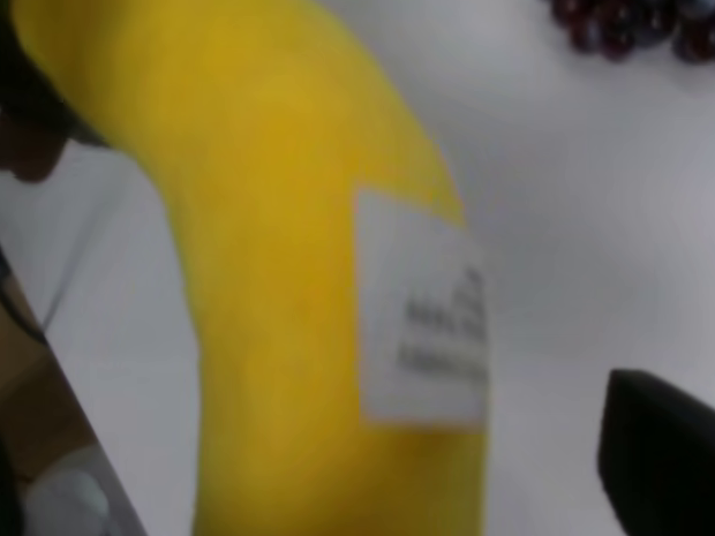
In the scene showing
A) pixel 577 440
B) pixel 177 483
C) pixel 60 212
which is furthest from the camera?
pixel 60 212

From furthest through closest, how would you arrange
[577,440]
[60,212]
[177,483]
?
[60,212] → [177,483] → [577,440]

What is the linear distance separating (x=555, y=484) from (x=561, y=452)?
1.3cm

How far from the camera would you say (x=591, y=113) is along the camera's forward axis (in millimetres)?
338

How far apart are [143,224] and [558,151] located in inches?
8.99

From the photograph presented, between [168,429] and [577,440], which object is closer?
[577,440]

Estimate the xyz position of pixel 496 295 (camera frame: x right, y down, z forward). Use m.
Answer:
(0.063, 0.013, 0.321)

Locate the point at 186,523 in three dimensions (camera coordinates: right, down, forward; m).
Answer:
(-0.080, 0.120, 0.331)

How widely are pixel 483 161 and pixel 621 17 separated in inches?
3.38

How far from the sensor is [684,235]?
305 mm

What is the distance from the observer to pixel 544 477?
0.945 ft

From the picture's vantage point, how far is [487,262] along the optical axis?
12.95 inches

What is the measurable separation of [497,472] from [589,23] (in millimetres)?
196

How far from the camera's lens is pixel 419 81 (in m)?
0.376

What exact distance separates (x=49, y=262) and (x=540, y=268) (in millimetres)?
279

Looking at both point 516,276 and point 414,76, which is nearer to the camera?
point 516,276

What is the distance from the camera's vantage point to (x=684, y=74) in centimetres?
33.1

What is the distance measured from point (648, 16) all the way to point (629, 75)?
1.76 inches

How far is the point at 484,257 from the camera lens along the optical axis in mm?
330

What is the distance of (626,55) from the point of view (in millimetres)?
317

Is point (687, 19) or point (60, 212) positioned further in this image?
point (60, 212)

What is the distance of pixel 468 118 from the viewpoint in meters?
0.359

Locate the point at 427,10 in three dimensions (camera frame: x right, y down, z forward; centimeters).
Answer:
(3.8, -14.0, 39.0)
